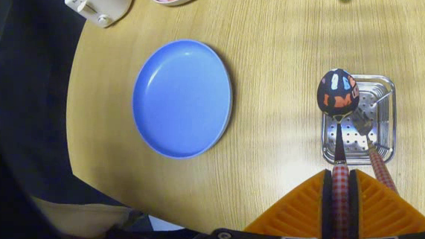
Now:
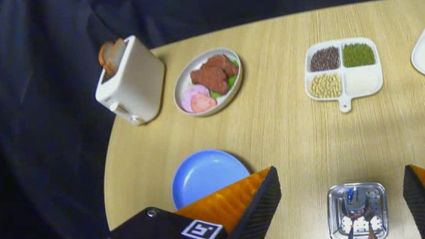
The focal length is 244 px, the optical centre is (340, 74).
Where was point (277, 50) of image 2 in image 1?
out of view
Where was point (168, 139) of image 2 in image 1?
[136, 35]
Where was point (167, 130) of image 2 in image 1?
[137, 25]
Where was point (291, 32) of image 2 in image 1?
out of view
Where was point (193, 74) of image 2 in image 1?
out of view
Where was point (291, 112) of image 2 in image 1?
out of view
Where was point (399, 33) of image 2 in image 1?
out of view
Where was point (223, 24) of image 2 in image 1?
out of view
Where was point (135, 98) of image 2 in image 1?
out of view
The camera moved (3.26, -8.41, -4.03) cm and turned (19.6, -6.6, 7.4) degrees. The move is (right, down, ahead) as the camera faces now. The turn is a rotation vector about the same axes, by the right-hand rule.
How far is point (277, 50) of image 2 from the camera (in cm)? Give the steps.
Same point in image 1: out of view, so can't triangulate
Depth ≈ 60.1 cm
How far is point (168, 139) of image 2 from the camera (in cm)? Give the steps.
Same point in image 1: (136, 35)
Lens distortion: too large to triangulate
Depth ≈ 46.6 cm
